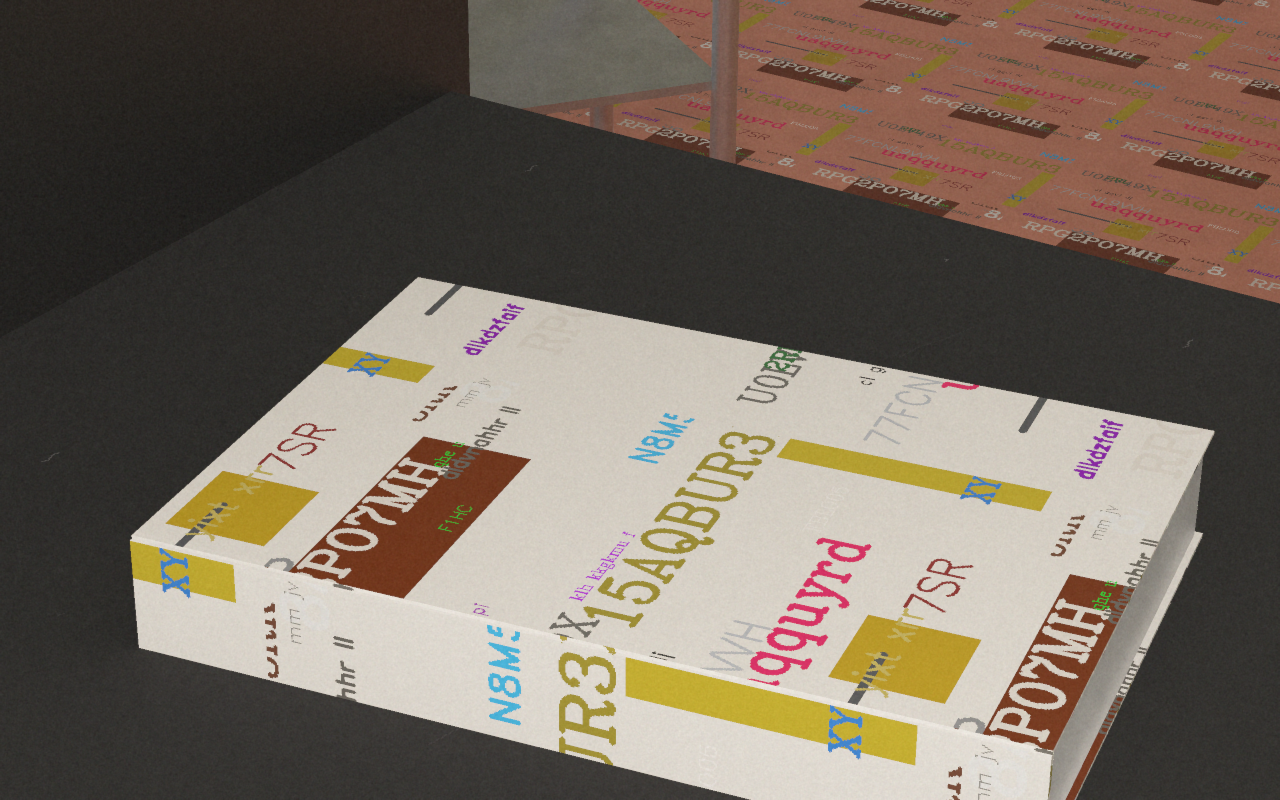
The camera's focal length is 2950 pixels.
Pixel (243, 404) is farther from the camera than pixel (393, 555) by 0.14 metres.
In camera coordinates, pixel (898, 718) has a depth of 0.68 metres.
Of the book at (686, 553) and pixel (760, 205), the more remote from the camera is pixel (760, 205).
From the look of it, pixel (96, 701) is 0.74 metres from the camera.
